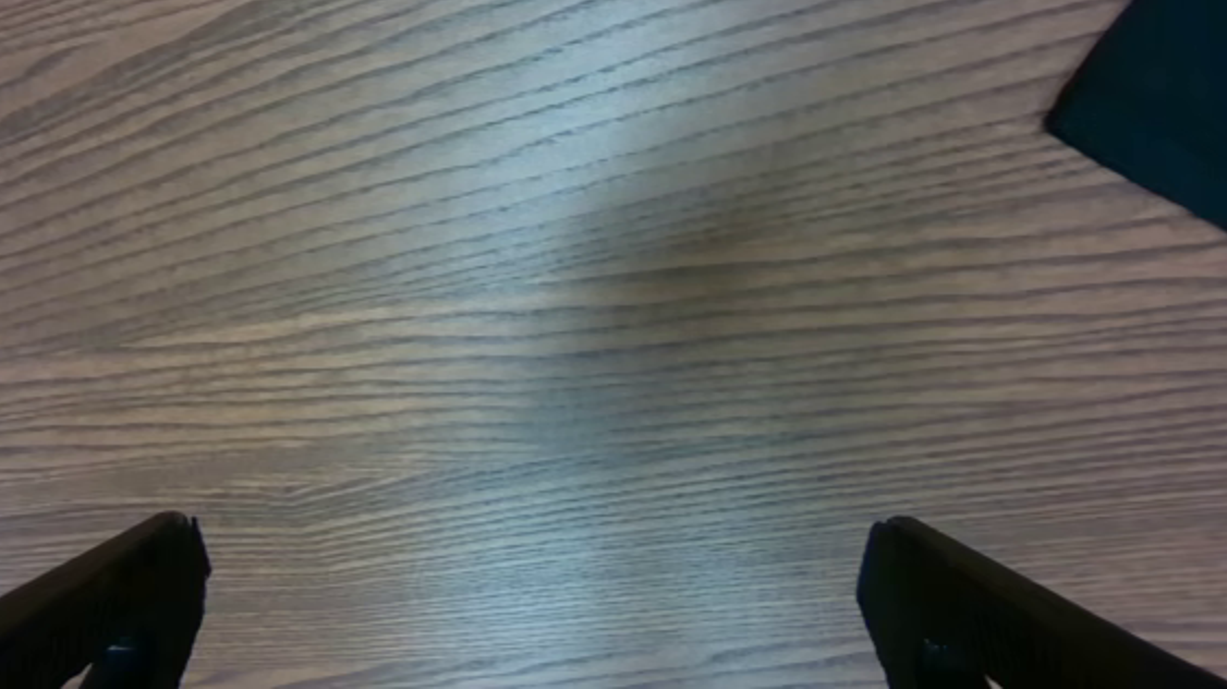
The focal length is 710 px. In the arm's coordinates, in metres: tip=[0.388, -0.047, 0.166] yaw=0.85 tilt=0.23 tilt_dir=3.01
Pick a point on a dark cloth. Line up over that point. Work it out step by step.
Dark cloth: at (1145, 107)
Going straight down, the gripper lands at: (595, 279)
Offset right in the picture ≈ 0.171 m
Offset up in the picture ≈ 0.063 m
Picture right, in the arm's axes = (cos(yaw), sin(yaw)) = (cos(0.85), sin(0.85)) = (0.660, 0.751)
Picture up, in the arm's axes = (-sin(yaw), cos(yaw)) = (-0.751, 0.660)
Move = offset right * picture right + offset up * picture up = 0.171 * (0.660, 0.751) + 0.063 * (-0.751, 0.660) = (0.066, 0.170) m
Target = tip + move = (0.388, -0.047) + (0.066, 0.170) = (0.454, 0.123) m
Distance to move = sqrt(0.066^2 + 0.170^2) = 0.182 m
Lined up already (within 0.02 m)? 0.182 >= 0.02, so no
